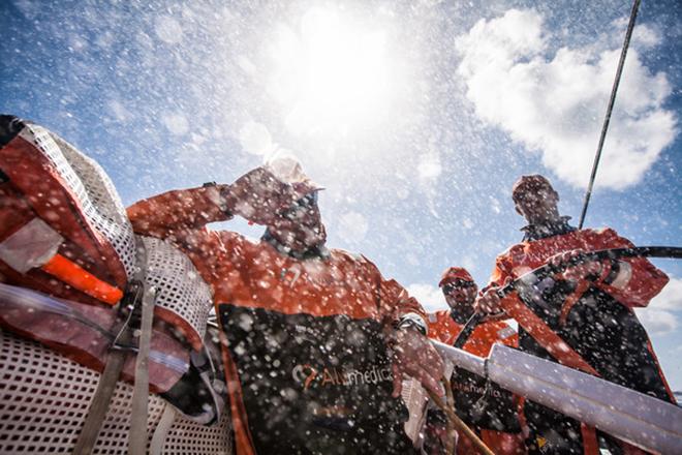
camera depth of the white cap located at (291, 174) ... 1086mm
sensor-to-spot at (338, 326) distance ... 1064mm
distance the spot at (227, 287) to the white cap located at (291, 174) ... 394mm
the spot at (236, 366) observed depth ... 861mm
